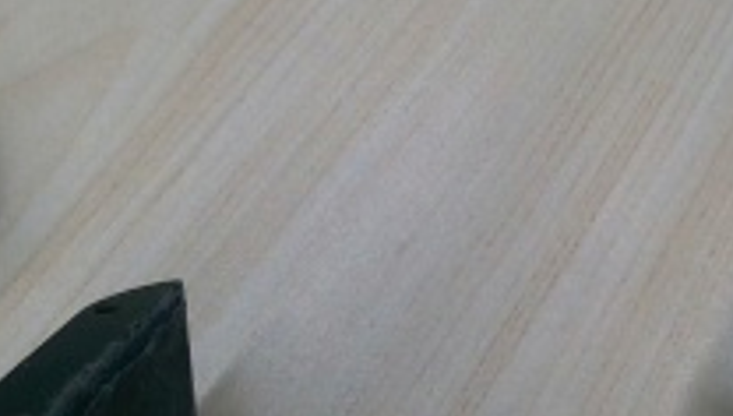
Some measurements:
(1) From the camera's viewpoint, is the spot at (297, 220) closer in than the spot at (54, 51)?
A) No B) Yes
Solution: B
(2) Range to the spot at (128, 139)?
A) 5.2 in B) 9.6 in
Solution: A
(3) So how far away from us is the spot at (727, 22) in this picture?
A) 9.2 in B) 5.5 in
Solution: B
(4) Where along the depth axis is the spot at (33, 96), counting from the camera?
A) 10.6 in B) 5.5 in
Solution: B
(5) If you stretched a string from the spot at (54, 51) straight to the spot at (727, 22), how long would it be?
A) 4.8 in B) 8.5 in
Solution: A
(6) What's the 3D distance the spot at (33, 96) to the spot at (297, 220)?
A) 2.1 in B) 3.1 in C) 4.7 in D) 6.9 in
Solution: A
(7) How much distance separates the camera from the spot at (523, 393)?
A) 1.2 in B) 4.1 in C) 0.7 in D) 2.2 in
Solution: B
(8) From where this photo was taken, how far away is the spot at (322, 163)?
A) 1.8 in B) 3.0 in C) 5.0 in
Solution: C
